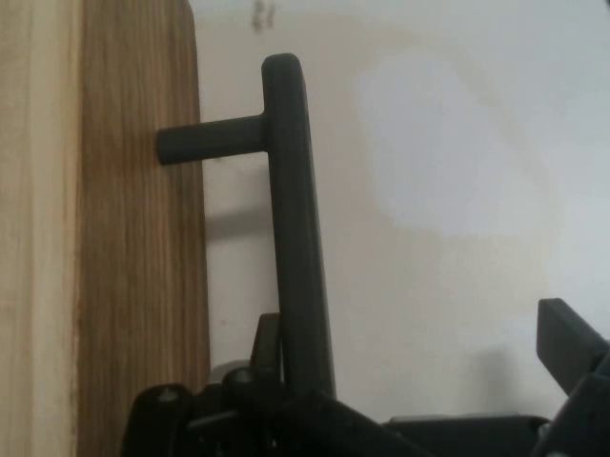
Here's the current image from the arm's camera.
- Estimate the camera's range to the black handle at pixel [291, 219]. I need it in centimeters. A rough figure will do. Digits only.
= 19
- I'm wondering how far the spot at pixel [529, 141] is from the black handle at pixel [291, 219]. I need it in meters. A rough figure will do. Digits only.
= 0.13
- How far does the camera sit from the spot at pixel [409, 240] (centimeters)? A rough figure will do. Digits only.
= 25
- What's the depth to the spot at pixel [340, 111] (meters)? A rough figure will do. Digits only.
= 0.28
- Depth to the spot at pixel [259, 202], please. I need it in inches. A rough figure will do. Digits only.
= 11
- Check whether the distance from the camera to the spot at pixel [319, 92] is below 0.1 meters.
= no
